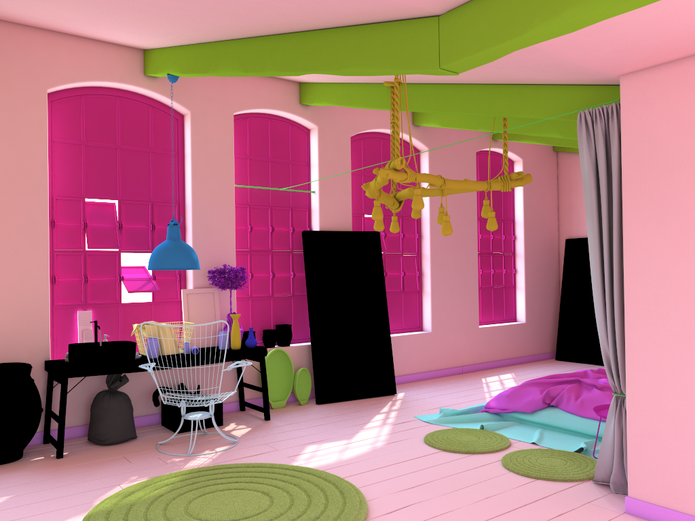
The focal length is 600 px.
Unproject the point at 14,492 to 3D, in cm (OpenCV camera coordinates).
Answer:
(-254, 172, 458)

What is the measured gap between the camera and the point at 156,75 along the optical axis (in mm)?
6466

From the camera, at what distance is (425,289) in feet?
30.6

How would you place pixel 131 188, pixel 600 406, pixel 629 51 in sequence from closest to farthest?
pixel 629 51 < pixel 600 406 < pixel 131 188

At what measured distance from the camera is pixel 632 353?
13.1ft

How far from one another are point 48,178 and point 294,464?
12.6 feet

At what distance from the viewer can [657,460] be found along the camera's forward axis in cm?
386

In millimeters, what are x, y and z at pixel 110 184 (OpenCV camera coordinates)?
(-2596, -907, 6606)

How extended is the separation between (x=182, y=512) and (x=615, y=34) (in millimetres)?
3961

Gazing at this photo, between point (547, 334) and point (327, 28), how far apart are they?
28.0 ft

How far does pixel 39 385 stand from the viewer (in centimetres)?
595

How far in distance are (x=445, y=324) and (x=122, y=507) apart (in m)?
6.15

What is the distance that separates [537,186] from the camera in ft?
35.7

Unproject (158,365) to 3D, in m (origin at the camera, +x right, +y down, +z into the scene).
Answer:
(-1.88, 0.97, 5.98)

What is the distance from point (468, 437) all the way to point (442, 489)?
1339 mm

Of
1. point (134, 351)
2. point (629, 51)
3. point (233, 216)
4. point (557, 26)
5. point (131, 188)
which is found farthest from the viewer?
point (233, 216)

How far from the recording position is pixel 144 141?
6.84m

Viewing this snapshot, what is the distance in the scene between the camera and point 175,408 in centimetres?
624

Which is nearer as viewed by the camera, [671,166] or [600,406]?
[671,166]

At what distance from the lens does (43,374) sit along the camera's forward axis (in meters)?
5.97

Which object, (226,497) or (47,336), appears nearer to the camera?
(226,497)

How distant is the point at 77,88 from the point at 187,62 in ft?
5.13

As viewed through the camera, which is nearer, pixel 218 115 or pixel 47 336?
pixel 47 336
